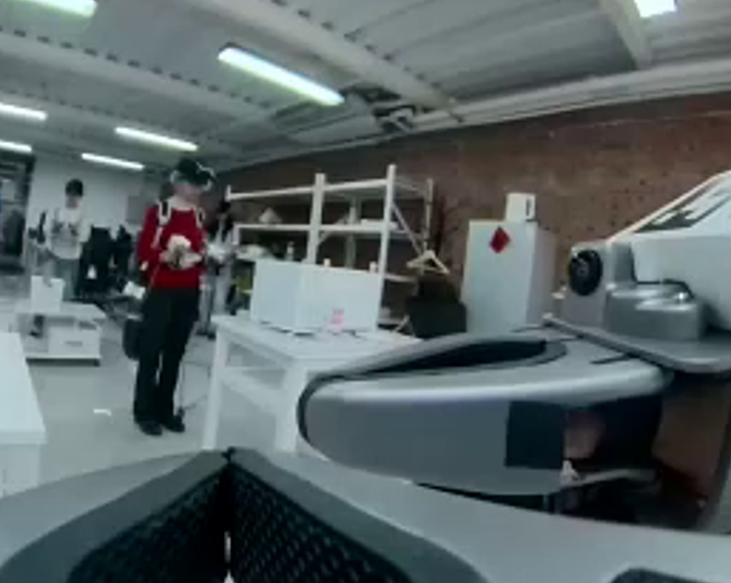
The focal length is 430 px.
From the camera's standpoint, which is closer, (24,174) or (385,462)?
(385,462)

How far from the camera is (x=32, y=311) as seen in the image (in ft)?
8.435

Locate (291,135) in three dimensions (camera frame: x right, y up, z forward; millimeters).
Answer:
(-848, 1925, 5038)

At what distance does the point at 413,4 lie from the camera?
2.772m

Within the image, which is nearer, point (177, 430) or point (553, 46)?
point (177, 430)

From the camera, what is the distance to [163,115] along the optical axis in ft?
16.578

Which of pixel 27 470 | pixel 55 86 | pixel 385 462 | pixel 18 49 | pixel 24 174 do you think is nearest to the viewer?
pixel 385 462

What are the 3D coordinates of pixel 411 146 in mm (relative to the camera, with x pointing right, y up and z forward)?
(528, 1521, 4543)

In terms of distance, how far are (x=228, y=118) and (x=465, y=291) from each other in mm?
3838

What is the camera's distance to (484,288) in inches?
131.53

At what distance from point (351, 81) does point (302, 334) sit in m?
3.339

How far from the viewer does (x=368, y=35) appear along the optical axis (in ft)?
10.591

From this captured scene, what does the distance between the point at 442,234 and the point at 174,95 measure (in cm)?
322.9

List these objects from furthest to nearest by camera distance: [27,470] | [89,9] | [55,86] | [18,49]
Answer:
[55,86] → [18,49] → [89,9] → [27,470]

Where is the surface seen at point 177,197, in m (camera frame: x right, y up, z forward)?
(-0.890, 0.449, 1.898)

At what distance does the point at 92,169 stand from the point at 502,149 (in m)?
5.433

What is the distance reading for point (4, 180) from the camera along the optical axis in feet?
14.980

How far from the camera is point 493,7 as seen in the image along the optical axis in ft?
9.029

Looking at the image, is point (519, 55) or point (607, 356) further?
point (519, 55)

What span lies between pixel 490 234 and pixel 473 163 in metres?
1.088

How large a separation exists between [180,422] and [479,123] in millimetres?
3655

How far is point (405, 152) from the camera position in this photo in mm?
4592

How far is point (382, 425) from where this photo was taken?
0.430 feet
